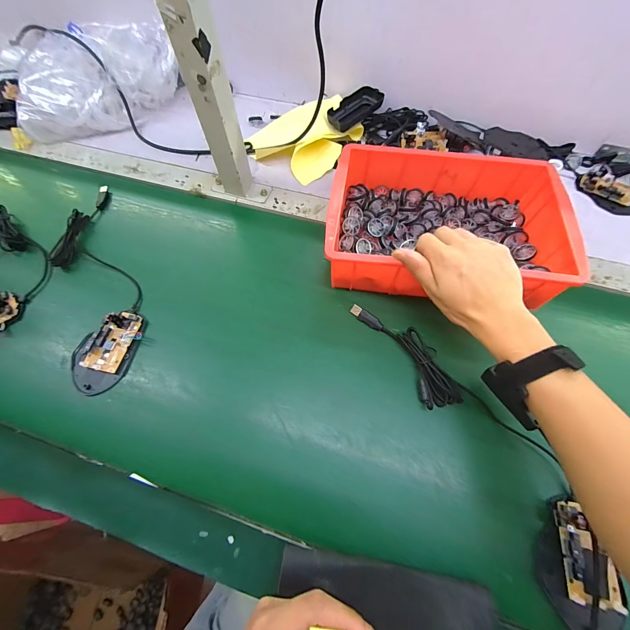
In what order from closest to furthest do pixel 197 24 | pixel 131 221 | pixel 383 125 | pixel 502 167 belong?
pixel 197 24, pixel 502 167, pixel 131 221, pixel 383 125

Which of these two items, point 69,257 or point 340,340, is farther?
point 69,257

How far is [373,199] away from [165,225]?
329 millimetres

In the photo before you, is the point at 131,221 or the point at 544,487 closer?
the point at 544,487

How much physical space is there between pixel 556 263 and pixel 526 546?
1.014 feet

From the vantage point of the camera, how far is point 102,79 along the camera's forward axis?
52.7cm

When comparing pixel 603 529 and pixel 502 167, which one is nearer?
pixel 603 529

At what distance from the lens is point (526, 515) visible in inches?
11.75

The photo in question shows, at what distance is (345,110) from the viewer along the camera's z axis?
53.0 centimetres

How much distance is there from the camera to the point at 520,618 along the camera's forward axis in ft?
0.89

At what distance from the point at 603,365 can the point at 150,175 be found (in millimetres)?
764

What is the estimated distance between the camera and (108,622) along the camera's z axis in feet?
2.71

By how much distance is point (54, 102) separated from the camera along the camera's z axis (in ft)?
1.69

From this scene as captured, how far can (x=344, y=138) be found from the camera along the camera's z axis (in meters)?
0.53

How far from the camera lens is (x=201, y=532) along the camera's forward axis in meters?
0.30

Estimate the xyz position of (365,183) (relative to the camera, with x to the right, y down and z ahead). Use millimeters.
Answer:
(79, -206, 461)

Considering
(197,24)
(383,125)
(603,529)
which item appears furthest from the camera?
(383,125)

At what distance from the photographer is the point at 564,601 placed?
26.7 cm

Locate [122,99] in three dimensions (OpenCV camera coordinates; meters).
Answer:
(-0.358, -0.402, 0.549)

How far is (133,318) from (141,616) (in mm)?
968

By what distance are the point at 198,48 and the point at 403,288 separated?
352mm

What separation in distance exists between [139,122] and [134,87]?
57mm

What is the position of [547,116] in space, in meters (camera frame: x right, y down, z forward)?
(0.397, -0.340, 0.504)
